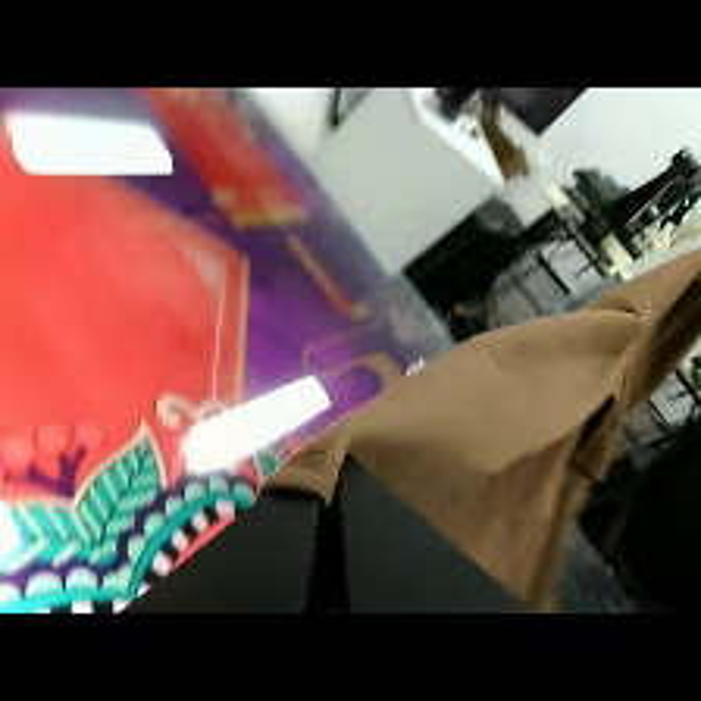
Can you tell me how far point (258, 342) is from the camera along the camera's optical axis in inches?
35.98

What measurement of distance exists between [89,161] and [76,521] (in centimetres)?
47.1

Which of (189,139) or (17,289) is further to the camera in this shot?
(189,139)

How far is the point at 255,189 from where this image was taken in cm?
112.6

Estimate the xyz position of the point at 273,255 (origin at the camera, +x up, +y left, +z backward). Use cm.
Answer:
(15.1, 7.5, -105.8)

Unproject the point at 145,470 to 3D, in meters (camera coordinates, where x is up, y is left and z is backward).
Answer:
(-0.098, 0.164, -0.679)

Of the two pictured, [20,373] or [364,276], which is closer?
[20,373]

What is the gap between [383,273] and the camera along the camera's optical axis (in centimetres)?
127.1

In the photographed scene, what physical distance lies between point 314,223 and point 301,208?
0.032m

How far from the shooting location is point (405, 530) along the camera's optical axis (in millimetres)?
138

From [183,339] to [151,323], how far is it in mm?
39

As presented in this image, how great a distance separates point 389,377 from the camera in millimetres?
1089

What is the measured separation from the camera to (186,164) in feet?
3.388

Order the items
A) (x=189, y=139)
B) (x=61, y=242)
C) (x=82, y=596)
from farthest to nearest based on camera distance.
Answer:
(x=189, y=139), (x=61, y=242), (x=82, y=596)

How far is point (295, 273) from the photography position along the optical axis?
107.0 cm

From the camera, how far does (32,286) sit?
2.350ft

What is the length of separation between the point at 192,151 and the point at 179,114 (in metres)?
0.079

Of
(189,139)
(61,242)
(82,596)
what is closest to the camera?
(82,596)

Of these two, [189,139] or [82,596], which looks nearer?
[82,596]

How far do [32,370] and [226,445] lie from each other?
0.681 ft

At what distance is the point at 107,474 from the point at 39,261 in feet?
0.778

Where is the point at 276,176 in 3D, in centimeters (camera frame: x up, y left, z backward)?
(29.6, 8.0, -119.9)

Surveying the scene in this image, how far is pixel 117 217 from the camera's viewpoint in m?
0.863
